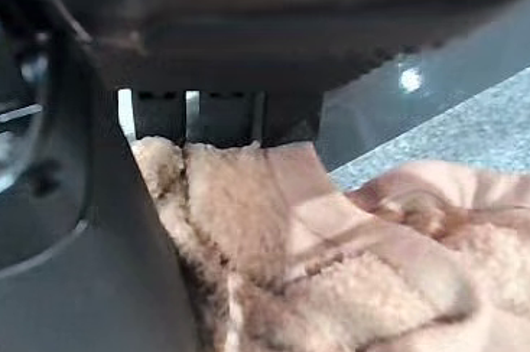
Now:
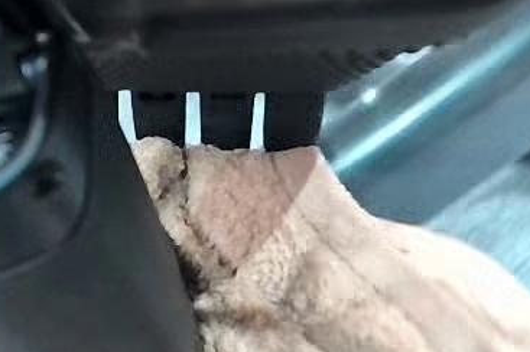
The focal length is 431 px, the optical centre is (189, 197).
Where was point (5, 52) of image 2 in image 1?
on the gripper
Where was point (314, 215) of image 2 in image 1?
moved
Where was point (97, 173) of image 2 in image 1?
on the gripper
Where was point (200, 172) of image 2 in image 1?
moved
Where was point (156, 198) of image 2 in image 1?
moved
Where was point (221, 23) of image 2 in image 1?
on the gripper
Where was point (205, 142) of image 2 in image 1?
on the gripper
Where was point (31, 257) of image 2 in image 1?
on the gripper
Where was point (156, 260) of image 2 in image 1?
on the gripper
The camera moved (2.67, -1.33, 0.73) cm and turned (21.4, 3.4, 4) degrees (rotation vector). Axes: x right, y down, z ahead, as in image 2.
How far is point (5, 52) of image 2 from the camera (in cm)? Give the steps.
In image 1: it moves with the camera, so can't triangulate
Estimated depth ~ 5.7 cm
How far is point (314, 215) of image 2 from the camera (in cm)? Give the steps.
In image 1: it moved, so can't triangulate
Estimated depth ~ 10.9 cm
